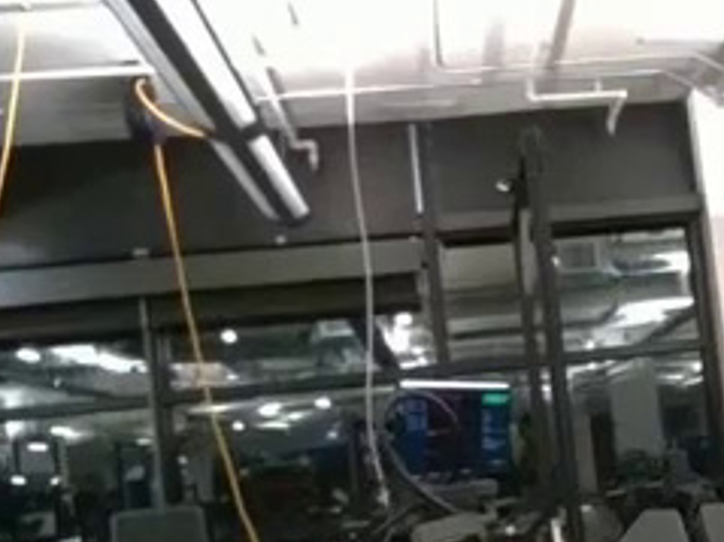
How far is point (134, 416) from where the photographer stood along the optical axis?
516.6cm

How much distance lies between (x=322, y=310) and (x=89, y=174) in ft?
4.516

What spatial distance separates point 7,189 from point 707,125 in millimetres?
3602

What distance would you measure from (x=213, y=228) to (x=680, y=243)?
243.0cm

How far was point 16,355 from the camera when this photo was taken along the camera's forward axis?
533.3 centimetres

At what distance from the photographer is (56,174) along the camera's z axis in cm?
556.3

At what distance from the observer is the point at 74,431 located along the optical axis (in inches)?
204.25

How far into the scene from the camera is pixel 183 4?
2.782 metres

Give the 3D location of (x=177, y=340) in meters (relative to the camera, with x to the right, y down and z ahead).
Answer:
(-0.881, 0.363, 5.246)

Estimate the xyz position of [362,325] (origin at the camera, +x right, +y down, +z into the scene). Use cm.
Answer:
(1.7, 28.1, 513.0)

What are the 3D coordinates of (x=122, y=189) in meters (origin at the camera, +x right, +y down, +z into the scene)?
(-1.159, -0.392, 5.497)

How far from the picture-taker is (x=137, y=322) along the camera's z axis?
5.300 metres

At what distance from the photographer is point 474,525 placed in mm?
616

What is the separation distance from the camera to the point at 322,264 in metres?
5.237

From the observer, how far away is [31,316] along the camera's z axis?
5.382 m
